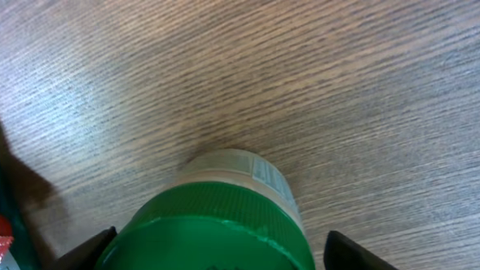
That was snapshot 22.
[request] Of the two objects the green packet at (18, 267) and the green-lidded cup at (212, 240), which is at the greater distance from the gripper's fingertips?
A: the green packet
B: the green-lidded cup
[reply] A
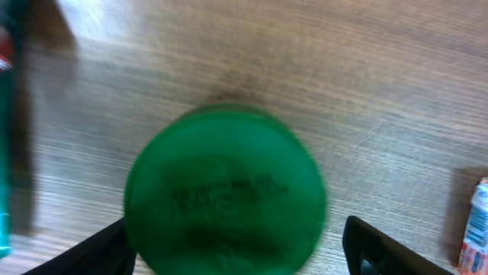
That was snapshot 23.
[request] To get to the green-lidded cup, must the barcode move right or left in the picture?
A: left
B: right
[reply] A
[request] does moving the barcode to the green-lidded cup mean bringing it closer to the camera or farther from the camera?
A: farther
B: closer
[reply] B
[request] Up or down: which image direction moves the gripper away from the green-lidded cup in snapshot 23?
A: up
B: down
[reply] B
